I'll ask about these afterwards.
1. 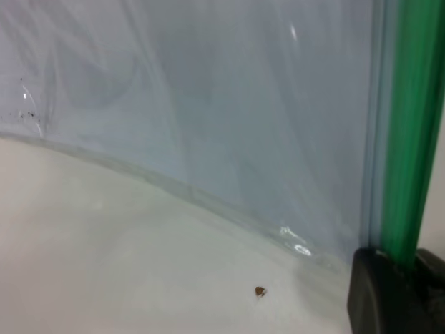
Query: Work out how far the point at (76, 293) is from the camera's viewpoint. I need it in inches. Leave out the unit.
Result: 7.4
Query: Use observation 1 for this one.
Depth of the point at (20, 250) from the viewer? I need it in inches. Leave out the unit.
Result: 7.7
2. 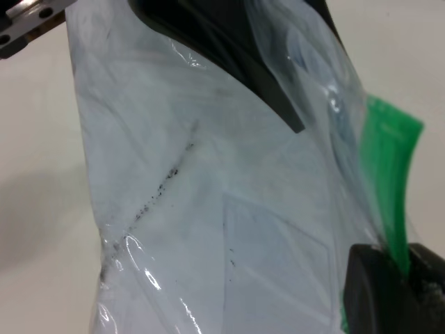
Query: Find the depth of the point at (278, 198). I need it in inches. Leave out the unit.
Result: 12.8
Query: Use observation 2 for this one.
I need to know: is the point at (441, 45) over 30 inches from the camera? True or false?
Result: False.
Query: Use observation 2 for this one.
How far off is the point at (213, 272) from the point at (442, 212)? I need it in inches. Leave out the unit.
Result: 6.5
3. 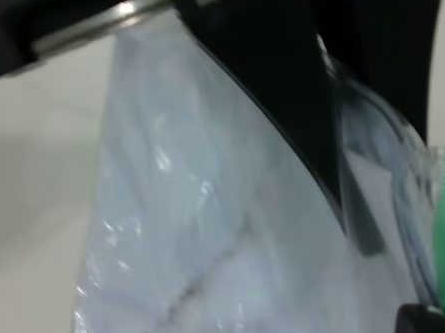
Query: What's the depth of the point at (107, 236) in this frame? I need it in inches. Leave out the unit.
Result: 13.9
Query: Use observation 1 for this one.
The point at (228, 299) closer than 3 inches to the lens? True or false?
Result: False.
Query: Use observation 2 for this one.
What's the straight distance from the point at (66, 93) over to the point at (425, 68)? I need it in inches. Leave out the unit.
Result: 14.4
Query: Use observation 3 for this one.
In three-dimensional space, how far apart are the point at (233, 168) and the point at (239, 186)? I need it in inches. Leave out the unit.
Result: 0.5
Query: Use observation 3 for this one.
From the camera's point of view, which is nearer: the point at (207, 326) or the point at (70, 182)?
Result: point at (207, 326)
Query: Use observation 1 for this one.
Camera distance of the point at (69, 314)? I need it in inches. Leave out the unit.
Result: 7.3
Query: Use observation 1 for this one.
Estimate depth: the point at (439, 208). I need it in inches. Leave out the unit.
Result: 6.5
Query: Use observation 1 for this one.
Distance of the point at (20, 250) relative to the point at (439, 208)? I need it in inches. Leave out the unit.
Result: 6.9
